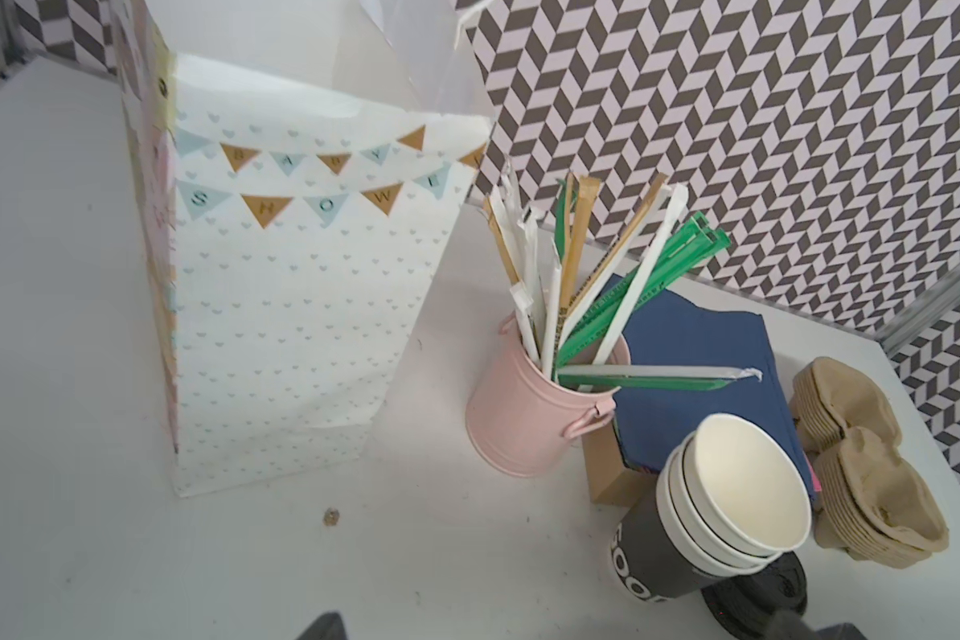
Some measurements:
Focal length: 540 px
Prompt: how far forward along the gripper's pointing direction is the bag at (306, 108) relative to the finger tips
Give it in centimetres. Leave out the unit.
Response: 12.9

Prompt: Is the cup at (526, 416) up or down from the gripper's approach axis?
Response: down

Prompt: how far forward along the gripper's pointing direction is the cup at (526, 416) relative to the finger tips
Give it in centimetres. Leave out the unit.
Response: 25.7

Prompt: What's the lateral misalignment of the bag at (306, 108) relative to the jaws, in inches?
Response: left 3.0

